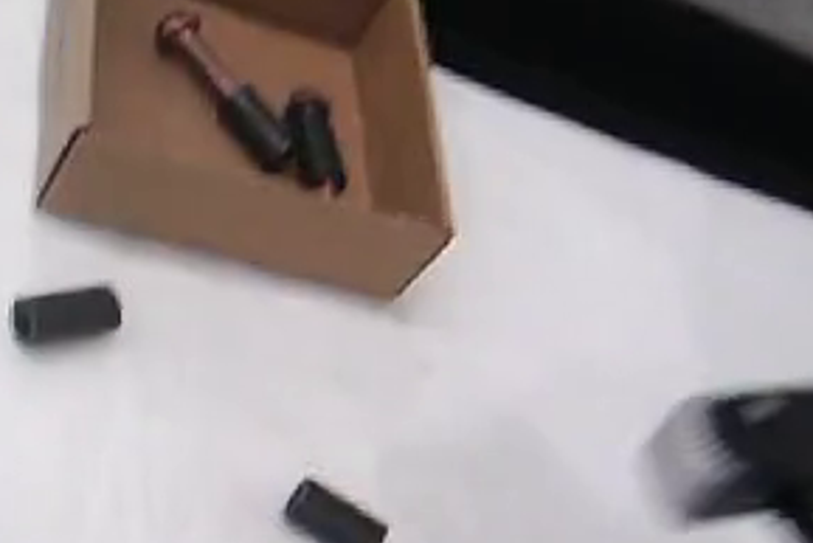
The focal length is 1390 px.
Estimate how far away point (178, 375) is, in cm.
48.7
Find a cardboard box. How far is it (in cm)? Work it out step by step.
Location: (209, 192)
Edges: (47, 29), (437, 130)
Apparent size = sqrt((437 - 47)**2 + (130 - 29)**2) = 403 px
True size ~ 15.6 cm
Depth = focal length * true size / apparent size = 1390 * 15.6 / 403 = 53.8 cm
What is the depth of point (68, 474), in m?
0.444
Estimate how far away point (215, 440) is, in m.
0.480
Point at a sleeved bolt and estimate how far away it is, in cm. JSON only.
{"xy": [229, 94], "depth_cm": 55.8}
